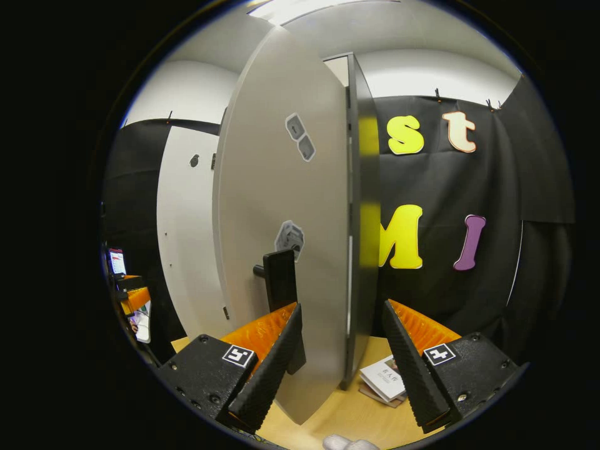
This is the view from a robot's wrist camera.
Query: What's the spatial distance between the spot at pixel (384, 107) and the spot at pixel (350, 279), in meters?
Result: 0.946
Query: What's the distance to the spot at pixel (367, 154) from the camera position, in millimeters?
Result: 358
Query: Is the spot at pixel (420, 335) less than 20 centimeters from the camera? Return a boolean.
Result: true
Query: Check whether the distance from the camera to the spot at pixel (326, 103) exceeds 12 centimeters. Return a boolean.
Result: true
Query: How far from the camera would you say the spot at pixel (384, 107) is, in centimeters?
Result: 70.5
